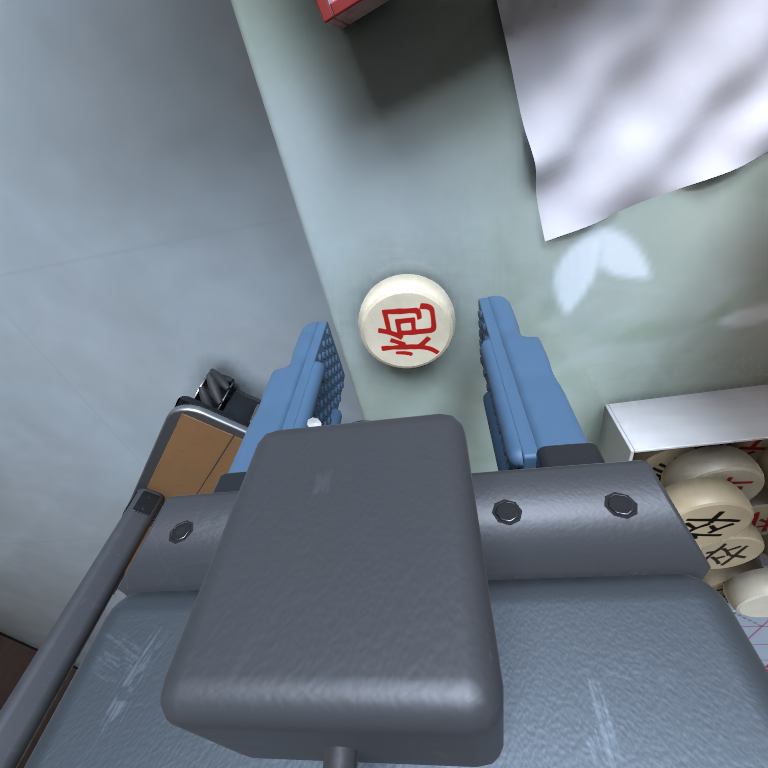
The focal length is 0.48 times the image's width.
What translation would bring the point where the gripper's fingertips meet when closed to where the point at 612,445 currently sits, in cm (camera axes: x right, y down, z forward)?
(10.5, 4.8, 3.9)

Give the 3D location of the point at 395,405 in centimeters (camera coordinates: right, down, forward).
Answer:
(0.6, 1.1, 20.6)

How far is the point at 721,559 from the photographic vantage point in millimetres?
230

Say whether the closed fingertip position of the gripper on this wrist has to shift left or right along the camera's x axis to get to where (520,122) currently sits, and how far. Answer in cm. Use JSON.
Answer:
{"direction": "right", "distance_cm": 3.5}

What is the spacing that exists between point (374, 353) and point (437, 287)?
0.124 ft

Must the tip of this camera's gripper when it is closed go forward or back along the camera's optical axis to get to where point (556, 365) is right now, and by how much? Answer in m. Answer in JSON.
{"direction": "forward", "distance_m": 0.028}

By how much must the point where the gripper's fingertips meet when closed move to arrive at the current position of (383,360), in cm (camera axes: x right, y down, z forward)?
(-0.9, 0.7, 1.3)

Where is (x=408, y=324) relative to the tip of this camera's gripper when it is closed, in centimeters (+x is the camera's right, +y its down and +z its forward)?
(0.1, -0.6, 0.1)

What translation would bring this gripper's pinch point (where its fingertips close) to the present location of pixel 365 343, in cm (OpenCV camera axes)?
(-1.7, 0.1, 0.8)

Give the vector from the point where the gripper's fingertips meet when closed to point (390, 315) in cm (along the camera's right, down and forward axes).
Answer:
(-0.6, -1.0, -0.1)

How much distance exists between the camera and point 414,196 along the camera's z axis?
0.141 m

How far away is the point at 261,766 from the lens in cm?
4.6

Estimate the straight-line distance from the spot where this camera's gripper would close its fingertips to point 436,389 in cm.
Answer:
4.9

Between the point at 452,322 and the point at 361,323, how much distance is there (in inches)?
1.44

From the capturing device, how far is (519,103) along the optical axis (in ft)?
0.397

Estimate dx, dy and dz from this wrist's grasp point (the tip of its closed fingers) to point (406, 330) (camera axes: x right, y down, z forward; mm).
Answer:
(0, -4, 3)

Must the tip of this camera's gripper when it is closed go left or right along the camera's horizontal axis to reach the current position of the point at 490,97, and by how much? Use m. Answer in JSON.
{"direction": "right", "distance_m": 0.024}

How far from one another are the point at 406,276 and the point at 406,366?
0.039 metres

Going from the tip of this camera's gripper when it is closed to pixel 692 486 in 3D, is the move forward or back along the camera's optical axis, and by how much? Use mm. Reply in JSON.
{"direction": "forward", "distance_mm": 23}

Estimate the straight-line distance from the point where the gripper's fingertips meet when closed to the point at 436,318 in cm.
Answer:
1.5
